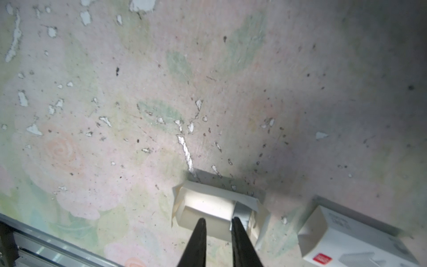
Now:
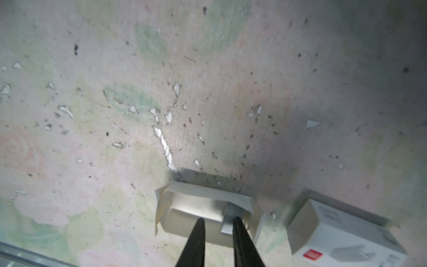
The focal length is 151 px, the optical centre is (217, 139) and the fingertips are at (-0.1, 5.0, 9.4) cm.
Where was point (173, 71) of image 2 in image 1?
[196, 88]
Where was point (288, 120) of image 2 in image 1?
[298, 131]
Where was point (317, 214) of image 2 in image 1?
[326, 220]
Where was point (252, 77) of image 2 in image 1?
[265, 93]
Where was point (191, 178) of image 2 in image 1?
[208, 181]
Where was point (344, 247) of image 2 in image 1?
[353, 253]
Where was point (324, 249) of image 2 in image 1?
[333, 254]
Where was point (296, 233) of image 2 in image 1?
[306, 238]
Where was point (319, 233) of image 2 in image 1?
[328, 238]
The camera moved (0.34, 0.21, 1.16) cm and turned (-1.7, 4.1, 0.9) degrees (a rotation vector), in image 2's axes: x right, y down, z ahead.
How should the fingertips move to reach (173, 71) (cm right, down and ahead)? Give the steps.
Same point in image 1: (196, 88)
Lens distortion: small
Without the rotation = (196, 88) rotated by (1.7, -4.1, -0.9) degrees = (184, 83)
Shift in y = 83 − 71 = 12 px
Pixels from centre = 83 − 139 = -56 px
Depth = (focal length × move down − pixels from centre × move ahead) ÷ shift = (151 × 0.21 − (-56) × 1.16) ÷ 12 = (31.71 − (-64.96)) ÷ 12 = 96.67 ÷ 12 = 8.1 cm
Right of the camera ≈ -2.3 cm
Down from the camera ≈ -3.4 cm
Offset = (right, down, depth) − fingertips = (-2.3, -3.4, 8.1) − (-0.1, 5.0, 9.4) = (-2.2, -8.4, -1.3) cm
Between the fingers? no
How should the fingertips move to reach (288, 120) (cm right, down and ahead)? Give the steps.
Same point in image 1: (298, 131)
Lens distortion: small
Without the rotation = (298, 131) rotated by (1.7, -4.1, -0.9) degrees = (285, 126)
Shift in y = 126 − 120 = 6 px, too small to triangulate
Depth ≈ 8.3 cm
Right of the camera = (x − centre x) × depth ÷ focal length = (288 − 217) × 8.3 ÷ 151 = 3.9 cm
Down from the camera = (y − centre y) × depth ÷ focal length = (120 − 139) × 8.3 ÷ 151 = -1.0 cm
Offset = (right, down, depth) − fingertips = (3.9, -1.0, 8.3) − (-0.1, 5.0, 9.4) = (4.0, -6.0, -1.1) cm
Between the fingers? no
